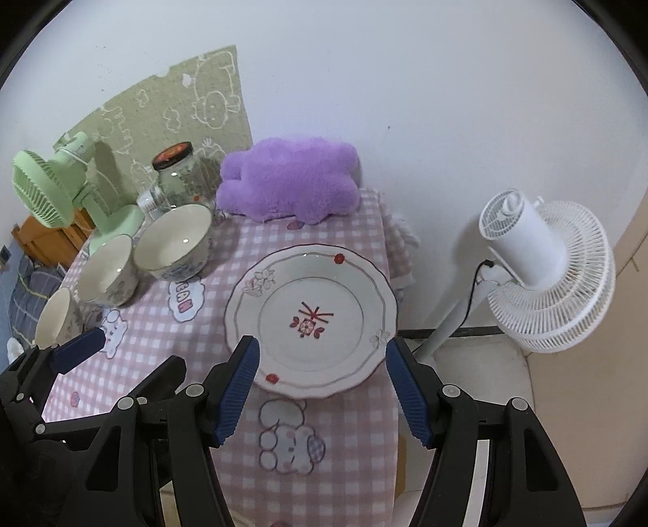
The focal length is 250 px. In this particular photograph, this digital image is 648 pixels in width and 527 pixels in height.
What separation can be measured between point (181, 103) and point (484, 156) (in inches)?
21.46

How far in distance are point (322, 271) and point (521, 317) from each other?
13.35 inches

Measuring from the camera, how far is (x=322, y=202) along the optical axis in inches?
13.38

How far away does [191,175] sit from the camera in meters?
0.324

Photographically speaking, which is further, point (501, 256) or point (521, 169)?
point (521, 169)

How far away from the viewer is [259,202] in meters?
0.346

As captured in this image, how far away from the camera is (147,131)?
0.332 m

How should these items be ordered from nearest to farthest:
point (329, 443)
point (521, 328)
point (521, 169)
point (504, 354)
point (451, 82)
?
1. point (329, 443)
2. point (451, 82)
3. point (521, 328)
4. point (521, 169)
5. point (504, 354)

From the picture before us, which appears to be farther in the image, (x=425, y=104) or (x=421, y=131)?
(x=421, y=131)

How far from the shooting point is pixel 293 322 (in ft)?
0.893

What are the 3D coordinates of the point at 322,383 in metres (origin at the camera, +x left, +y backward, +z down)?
(0.000, -0.209, 0.094)

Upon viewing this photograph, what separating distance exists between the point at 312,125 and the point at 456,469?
1.393 ft

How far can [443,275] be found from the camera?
0.623 m

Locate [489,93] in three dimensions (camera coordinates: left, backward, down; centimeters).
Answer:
(-26.8, -24.9, -29.7)

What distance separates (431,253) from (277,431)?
513 mm

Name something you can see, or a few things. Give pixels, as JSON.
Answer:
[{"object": "white floor fan", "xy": [543, 276]}]

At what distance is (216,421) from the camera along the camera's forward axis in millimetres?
63

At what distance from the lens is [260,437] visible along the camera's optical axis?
20.0 centimetres
